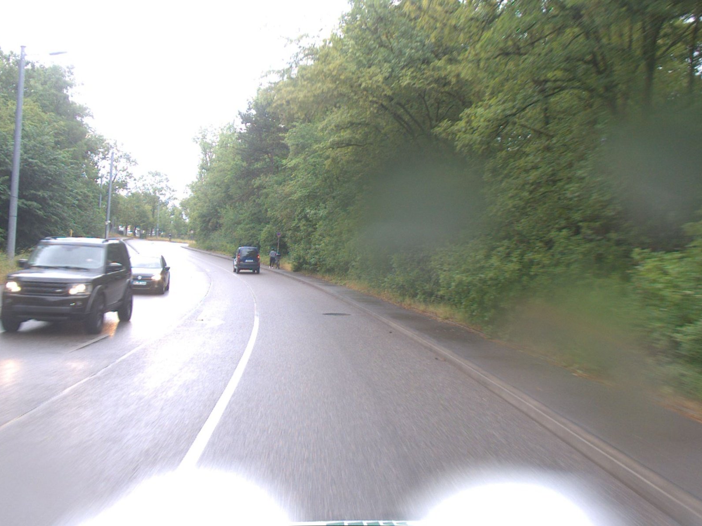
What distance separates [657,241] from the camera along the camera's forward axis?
1112cm

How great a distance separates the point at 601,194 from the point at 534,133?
5120mm

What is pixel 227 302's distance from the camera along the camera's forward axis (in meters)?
24.4

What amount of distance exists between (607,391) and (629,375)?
0.65 meters

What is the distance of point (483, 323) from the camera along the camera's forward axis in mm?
14292

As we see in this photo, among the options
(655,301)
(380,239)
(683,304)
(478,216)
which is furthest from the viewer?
(380,239)

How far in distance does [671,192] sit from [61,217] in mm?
34691

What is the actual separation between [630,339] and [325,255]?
27.7 m

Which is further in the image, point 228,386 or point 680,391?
point 228,386

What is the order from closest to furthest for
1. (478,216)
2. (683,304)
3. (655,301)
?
(683,304) → (655,301) → (478,216)

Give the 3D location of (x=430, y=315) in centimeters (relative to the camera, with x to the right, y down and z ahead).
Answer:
(209, 133, 1867)

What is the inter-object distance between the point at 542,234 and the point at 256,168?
60.7m

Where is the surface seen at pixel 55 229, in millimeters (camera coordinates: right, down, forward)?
(-14922, -1621, 35702)

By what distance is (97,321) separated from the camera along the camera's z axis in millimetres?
14648

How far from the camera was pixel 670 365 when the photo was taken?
7.96 metres

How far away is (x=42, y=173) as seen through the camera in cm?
3496

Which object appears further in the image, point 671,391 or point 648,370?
point 648,370

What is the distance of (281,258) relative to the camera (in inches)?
2207

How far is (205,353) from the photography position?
11861 millimetres

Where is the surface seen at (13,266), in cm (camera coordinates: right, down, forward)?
(-1316, 13, 2751)

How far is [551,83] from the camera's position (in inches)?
477

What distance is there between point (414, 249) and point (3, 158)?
21.2 metres

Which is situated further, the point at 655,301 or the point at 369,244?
the point at 369,244
